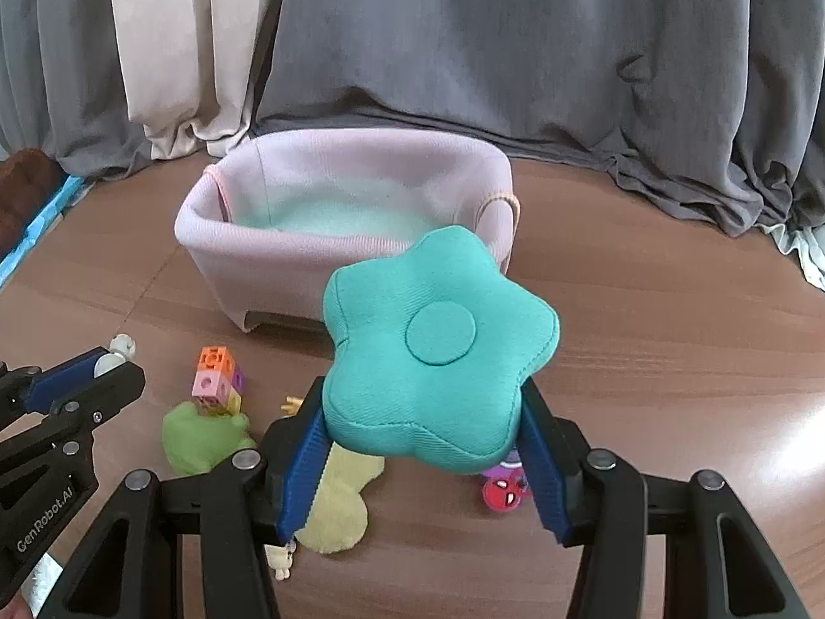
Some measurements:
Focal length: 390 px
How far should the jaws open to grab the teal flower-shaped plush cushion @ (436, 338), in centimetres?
It measures about 6.6 centimetres.
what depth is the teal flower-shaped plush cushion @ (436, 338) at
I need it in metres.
It's roughly 0.110 metres from the lens.
